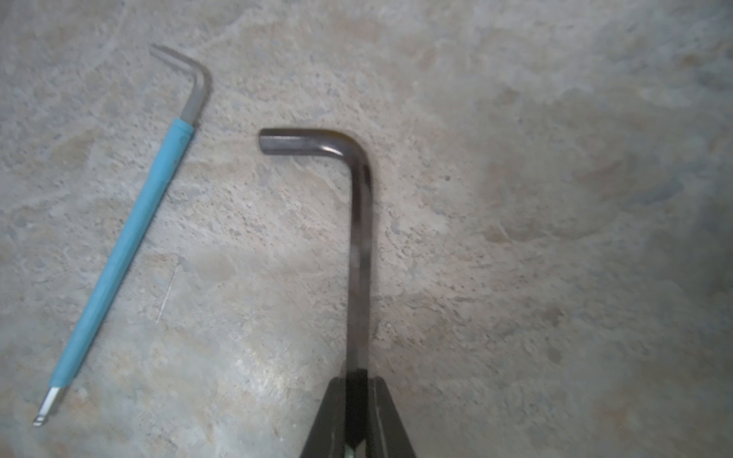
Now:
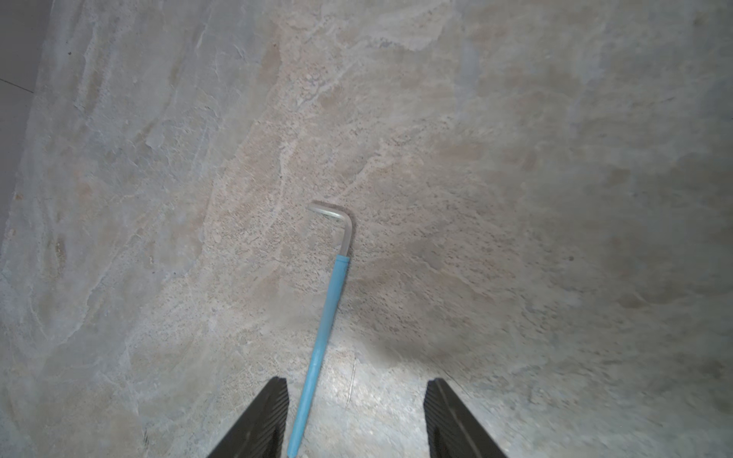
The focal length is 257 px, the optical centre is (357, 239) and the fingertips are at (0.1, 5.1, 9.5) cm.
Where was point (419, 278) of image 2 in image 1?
[278, 173]
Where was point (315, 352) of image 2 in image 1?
[117, 248]
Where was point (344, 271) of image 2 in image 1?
[182, 143]
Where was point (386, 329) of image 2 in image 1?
[225, 231]
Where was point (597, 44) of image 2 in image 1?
out of view
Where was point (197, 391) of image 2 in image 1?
out of view
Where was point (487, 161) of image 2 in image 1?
[382, 47]
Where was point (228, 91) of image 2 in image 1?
out of view
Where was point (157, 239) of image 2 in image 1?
out of view
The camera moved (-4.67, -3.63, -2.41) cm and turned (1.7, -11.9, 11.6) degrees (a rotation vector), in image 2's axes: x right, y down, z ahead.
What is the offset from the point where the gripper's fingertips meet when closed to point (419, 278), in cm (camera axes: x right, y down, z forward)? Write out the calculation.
Match in image 1: (278, 173)
Lens distortion: small
With the camera's turn undone = (278, 173) rotated by (-1.7, 11.9, -11.6) degrees = (323, 195)
Disparity in x = 323 - 419 = -96 px
Pixels from centre = 323 - 357 = -34 px
Depth = (focal length · move right - pixels from centre · move ahead) / disparity = (257 · (-4.67) - (-34) · (-2.41)) / (-96) = (-1200.19 - 81.94) / (-96) = -1282.13 / (-96) = 13.4 cm
Right of the camera = (x - centre x) · depth / focal length = (419 - 357) · 13.4 / 257 = 3.2 cm
Down from the camera = (y - centre y) · depth / focal length = (278 - 239) · 13.4 / 257 = 2.0 cm
From the fingertips = (right, down, depth) - fingertips = (3.2, 2.0, 13.4) - (0.1, 5.1, 9.5) = (3.1, -3.1, 3.9) cm
Between the fingers? no
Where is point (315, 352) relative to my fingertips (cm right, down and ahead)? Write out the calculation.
Match in image 1: (117, 248)
Lens distortion: small
With the camera's turn undone = (117, 248) rotated by (-1.7, 11.9, -11.6) degrees = (207, 290)
Disparity in x = 207 - 315 = -108 px
Pixels from centre = 207 - 357 = -150 px
Depth = (focal length · move right - pixels from centre · move ahead) / disparity = (257 · (-4.67) - (-150) · (-2.41)) / (-108) = (-1200.19 - 361.5) / (-108) = -1561.69 / (-108) = 14.5 cm
Right of the camera ≈ -2.3 cm
Down from the camera ≈ 5.9 cm
From the fingertips = (right, down, depth) - fingertips = (-2.3, 5.9, 14.5) - (0.1, 5.1, 9.5) = (-2.4, 0.8, 5.0) cm
Between the fingers? no
